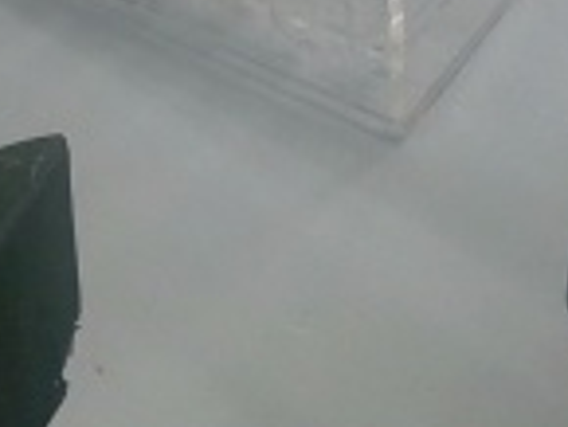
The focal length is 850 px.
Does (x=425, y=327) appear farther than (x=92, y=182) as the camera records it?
No

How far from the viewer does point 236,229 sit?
208 mm

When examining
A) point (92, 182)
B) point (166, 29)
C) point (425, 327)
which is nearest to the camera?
point (425, 327)

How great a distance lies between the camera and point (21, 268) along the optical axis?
8.3cm

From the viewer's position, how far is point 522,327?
7.37 inches

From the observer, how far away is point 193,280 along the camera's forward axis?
201 millimetres

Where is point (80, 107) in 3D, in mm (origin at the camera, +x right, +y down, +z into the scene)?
(-57, -29, 235)

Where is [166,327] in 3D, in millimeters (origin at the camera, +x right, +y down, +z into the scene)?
(-27, 26, 195)

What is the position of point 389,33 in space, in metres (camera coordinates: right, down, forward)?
(0.024, -0.041, 0.193)

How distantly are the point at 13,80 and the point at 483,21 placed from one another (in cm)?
13.4

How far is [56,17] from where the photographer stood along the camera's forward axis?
0.846 ft

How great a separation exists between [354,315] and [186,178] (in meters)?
0.06

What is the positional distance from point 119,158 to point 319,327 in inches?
2.85

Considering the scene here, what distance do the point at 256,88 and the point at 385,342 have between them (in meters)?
0.08

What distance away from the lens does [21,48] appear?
25.1cm

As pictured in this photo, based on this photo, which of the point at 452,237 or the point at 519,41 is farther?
the point at 519,41

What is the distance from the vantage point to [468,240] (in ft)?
0.66

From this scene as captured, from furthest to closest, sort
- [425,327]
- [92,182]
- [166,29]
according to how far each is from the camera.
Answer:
[166,29] → [92,182] → [425,327]

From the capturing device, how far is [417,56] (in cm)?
22.0

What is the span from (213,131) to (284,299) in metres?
0.06

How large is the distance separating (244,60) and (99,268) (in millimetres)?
74

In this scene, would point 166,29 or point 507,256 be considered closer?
point 507,256

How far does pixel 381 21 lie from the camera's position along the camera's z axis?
0.19m
